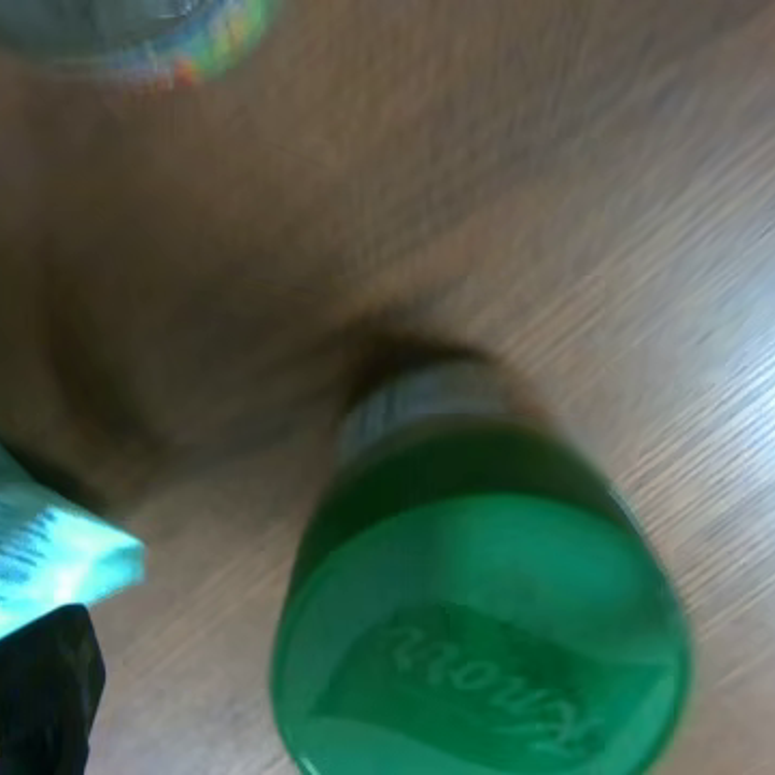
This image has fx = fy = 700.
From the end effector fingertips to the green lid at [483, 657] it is 0.5in.
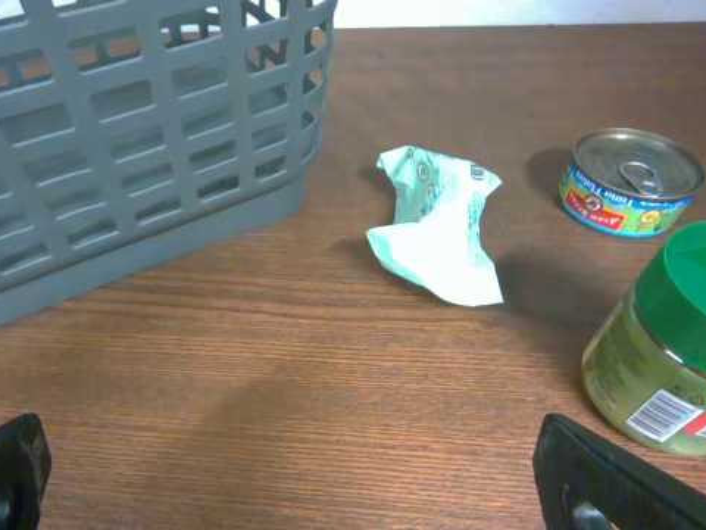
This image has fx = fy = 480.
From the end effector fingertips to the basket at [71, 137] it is 7.0in.
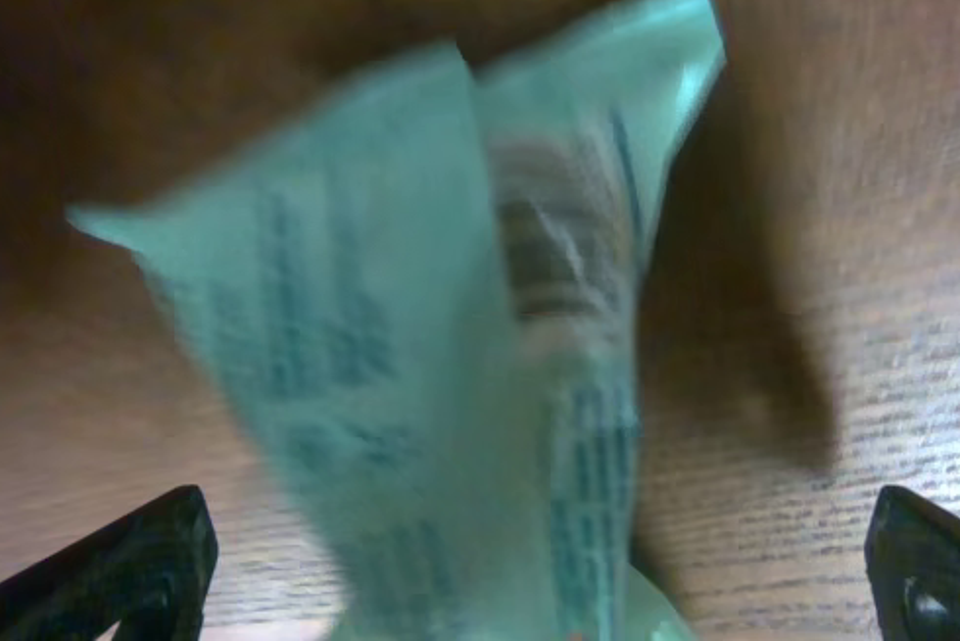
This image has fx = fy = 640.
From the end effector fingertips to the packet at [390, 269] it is 1.9in.
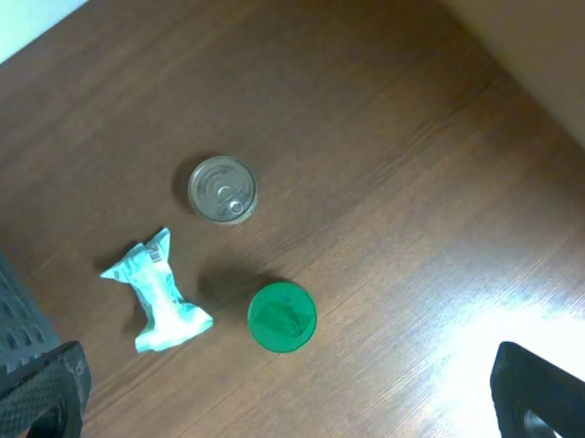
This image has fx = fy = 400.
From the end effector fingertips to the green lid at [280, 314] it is 11.1in.
